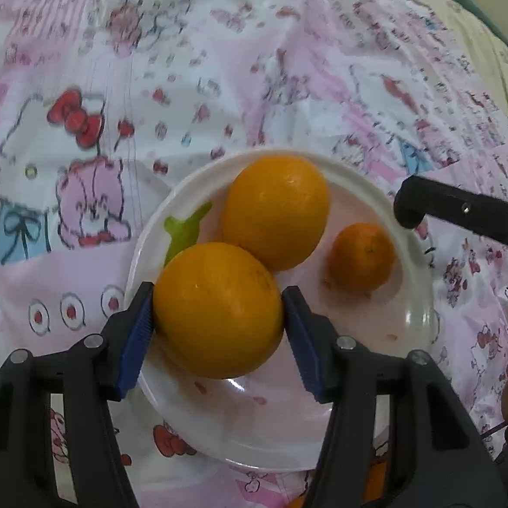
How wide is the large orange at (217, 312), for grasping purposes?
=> Roughly 2.1 in
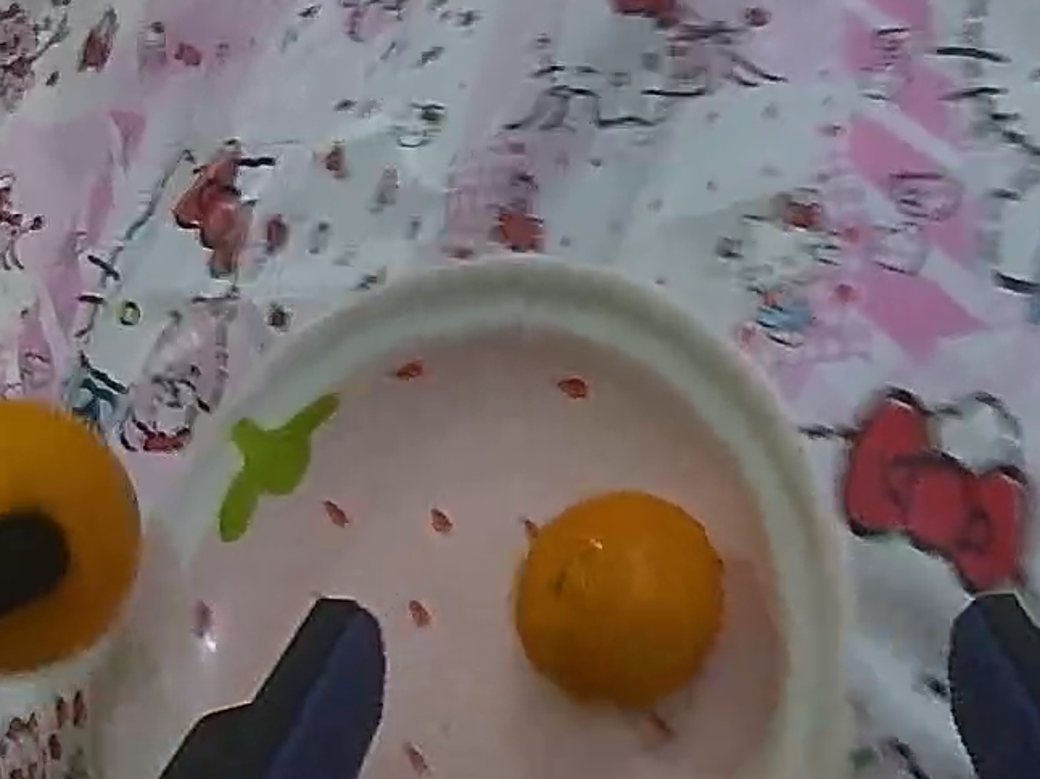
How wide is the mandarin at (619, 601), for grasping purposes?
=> Roughly 1.7 in
